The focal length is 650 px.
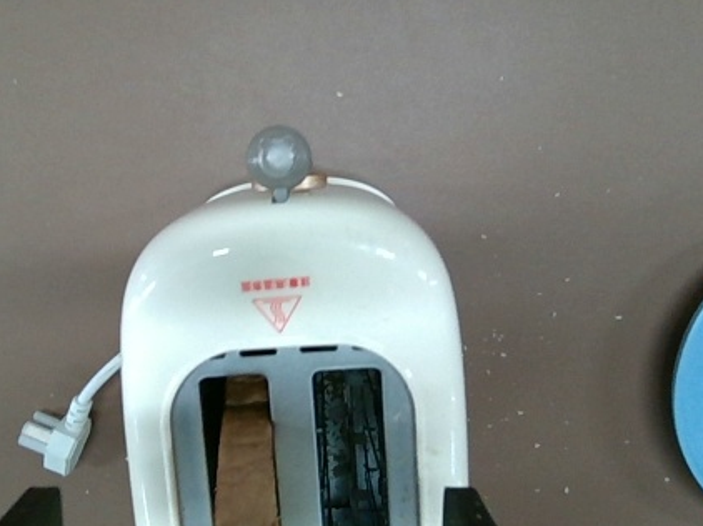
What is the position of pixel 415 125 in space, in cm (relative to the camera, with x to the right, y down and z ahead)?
(3.7, -8.0, 38.0)

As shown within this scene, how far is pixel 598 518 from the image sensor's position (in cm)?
42.8

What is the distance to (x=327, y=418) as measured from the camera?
25.5cm

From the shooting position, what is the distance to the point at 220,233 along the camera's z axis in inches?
8.84

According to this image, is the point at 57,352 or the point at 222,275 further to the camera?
the point at 57,352

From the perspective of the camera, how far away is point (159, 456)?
23.3cm

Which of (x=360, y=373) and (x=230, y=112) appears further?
(x=230, y=112)

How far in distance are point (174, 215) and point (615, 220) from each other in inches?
10.35

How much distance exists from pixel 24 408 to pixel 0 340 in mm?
46

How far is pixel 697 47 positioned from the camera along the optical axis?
0.38 m

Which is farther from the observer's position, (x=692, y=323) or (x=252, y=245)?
(x=692, y=323)

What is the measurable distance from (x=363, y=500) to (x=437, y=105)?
0.736 ft

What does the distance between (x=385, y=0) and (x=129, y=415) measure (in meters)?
0.27

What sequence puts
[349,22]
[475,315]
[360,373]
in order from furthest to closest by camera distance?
[475,315] → [349,22] → [360,373]

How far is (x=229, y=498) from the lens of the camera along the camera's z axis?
198 mm

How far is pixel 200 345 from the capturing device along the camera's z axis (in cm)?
22.6

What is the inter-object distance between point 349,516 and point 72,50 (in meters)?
0.29

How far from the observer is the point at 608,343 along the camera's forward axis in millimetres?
409

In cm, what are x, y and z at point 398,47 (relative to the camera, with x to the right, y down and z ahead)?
(2.7, -12.4, 37.2)

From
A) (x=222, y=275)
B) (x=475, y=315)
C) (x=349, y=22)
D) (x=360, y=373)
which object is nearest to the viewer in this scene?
(x=222, y=275)

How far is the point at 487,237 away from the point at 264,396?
7.61 inches

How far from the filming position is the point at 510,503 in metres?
0.42

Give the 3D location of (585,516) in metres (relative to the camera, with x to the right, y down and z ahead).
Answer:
(0.149, 0.163, 0.427)
